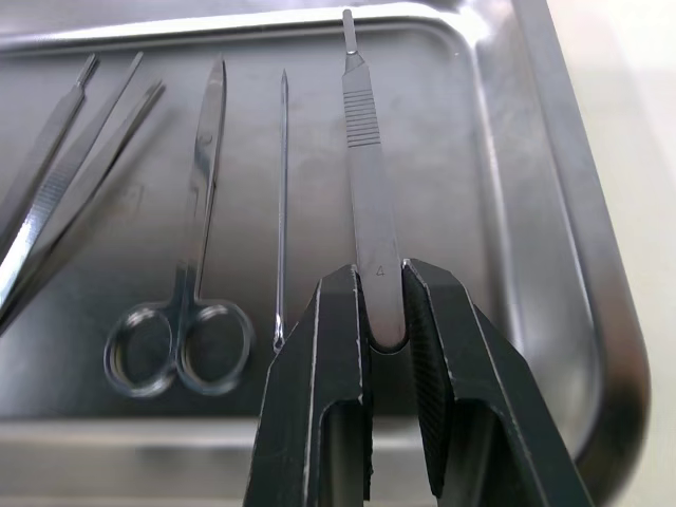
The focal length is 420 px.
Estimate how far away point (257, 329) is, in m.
0.113
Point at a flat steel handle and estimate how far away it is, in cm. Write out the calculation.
Pixel: (367, 158)
Edge pixels: (350, 183), (388, 179)
Size in pixels = sqrt((388 - 350)^2 + (183 - 179)^2) = 38 px
Actual size: about 1.1 cm
Depth = focal length * actual size / size in pixels = 420 * 1.1 / 38 = 12.2 cm
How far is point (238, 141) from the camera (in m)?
0.147
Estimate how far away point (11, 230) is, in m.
0.139
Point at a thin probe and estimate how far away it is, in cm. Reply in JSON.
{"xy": [282, 190], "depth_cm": 13.5}
